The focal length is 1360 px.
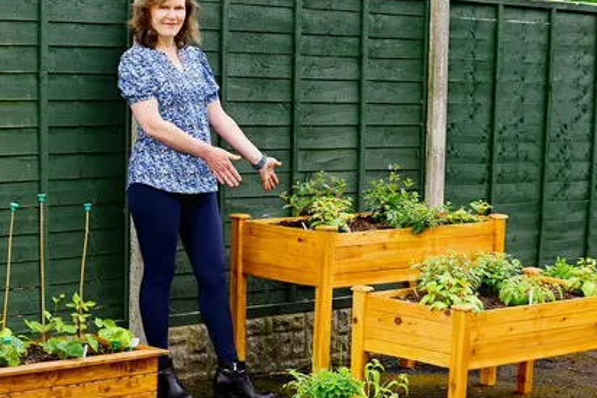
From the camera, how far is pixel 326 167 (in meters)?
7.66

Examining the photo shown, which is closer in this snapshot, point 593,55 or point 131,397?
point 131,397

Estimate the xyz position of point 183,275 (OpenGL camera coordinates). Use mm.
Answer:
(-606, -404, -7125)

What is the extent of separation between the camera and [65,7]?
21.0 feet

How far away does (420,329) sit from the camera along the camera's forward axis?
6043 millimetres

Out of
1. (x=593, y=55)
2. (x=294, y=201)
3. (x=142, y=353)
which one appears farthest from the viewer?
(x=593, y=55)

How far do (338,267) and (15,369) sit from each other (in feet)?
6.15

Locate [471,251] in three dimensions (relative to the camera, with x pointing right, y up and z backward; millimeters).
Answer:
(951, -287, -7455)

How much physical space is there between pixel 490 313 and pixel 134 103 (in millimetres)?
1893

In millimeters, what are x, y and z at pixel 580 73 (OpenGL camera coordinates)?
(1891, 846, -9118)

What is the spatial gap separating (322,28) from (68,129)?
1743 mm

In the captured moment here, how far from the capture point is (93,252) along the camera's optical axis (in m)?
6.69

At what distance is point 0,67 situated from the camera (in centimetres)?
619

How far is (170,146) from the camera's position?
631cm

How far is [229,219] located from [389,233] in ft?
2.86

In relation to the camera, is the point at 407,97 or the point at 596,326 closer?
the point at 596,326

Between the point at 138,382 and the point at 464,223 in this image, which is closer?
the point at 138,382

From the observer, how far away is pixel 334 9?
24.9 ft

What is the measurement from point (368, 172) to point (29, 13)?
241 centimetres

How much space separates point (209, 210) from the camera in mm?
6589

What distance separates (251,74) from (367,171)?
104 centimetres

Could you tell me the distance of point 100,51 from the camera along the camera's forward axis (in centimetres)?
659

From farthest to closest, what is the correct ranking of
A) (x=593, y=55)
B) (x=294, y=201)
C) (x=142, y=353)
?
1. (x=593, y=55)
2. (x=294, y=201)
3. (x=142, y=353)
